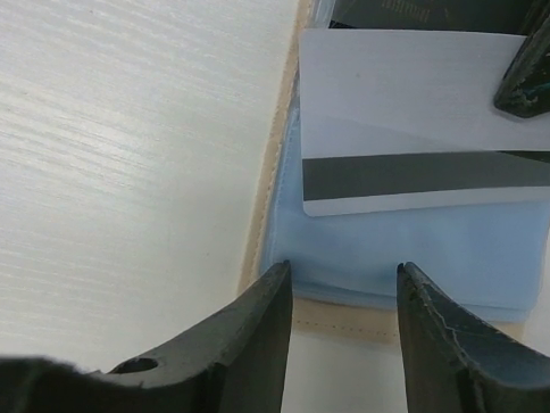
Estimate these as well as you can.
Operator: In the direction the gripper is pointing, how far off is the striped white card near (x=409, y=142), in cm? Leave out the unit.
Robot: 2.9
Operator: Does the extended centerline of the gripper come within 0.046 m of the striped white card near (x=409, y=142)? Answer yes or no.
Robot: yes
